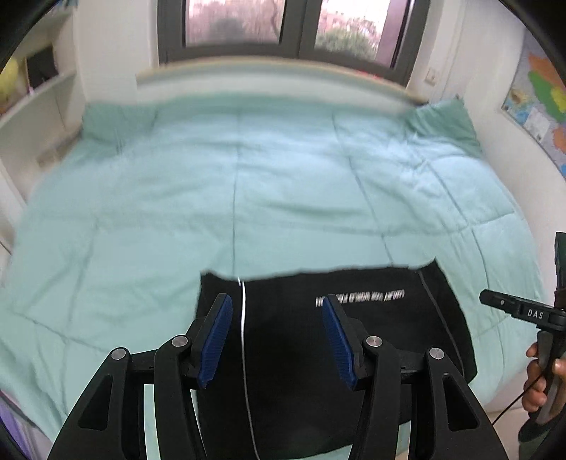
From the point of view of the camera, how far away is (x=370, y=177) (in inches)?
26.99

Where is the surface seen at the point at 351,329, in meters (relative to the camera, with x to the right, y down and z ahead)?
(0.031, 0.038, 0.086)

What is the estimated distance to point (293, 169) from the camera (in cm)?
65.7

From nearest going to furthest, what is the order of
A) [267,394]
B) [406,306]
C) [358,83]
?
[267,394], [406,306], [358,83]

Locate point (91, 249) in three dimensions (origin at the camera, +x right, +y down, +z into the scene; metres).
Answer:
(-0.477, 0.021, 0.406)

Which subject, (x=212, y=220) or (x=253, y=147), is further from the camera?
(x=253, y=147)

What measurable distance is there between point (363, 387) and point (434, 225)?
2.376ft

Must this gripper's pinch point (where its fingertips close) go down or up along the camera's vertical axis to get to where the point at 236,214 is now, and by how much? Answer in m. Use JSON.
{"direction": "up", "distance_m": 0.102}

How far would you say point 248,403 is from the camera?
9.71 inches

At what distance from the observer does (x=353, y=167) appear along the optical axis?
0.705 metres

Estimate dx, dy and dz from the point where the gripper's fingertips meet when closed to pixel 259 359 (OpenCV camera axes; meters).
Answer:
(-0.028, 0.141, 0.166)

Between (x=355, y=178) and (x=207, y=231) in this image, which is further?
(x=355, y=178)

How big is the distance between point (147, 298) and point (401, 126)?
120.9 centimetres

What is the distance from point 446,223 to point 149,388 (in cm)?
93.1

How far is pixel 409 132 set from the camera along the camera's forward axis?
2.798 feet

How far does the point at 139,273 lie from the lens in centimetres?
40.4

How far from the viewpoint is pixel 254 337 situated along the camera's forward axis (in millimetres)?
320

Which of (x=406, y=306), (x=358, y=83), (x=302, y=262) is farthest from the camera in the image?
(x=358, y=83)

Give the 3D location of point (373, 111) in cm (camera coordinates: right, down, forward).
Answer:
(46.0, -63.7, 86.6)

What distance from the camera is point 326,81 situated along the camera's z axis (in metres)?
0.773

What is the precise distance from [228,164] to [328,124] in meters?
0.472

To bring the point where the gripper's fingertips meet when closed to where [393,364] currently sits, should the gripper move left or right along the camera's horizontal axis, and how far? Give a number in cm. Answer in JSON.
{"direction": "right", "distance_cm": 4.1}

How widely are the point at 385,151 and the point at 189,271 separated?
837 millimetres

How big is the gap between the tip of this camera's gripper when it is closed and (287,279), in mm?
281

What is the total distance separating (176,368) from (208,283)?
0.297 meters

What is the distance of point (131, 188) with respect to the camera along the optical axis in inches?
21.17

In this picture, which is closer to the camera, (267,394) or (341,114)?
(267,394)
